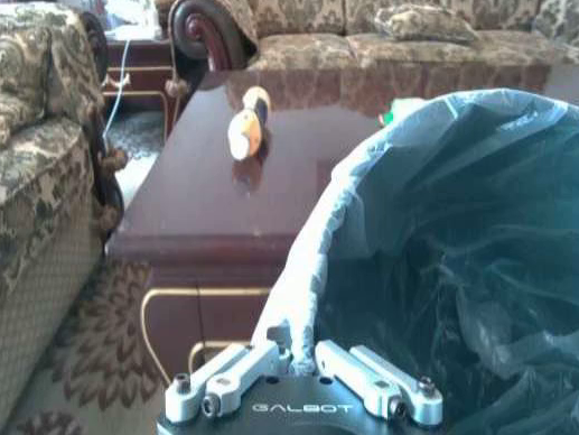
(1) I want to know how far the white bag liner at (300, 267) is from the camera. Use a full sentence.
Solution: The distance between the lens and the white bag liner at (300, 267) is 0.181 m.
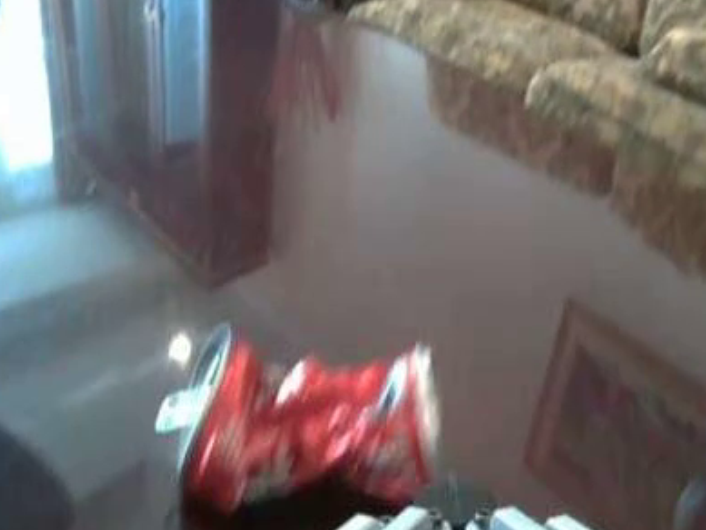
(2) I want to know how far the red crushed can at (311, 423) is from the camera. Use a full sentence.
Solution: The distance between the lens and the red crushed can at (311, 423) is 0.269 m.
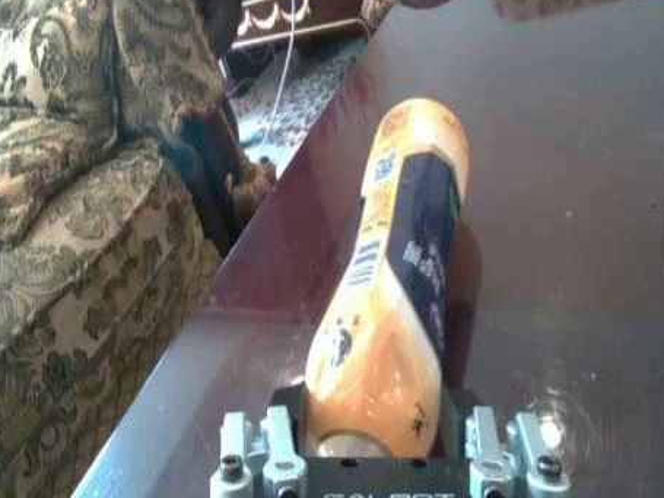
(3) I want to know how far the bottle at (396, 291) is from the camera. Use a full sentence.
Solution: The distance between the lens and the bottle at (396, 291) is 0.196 m.
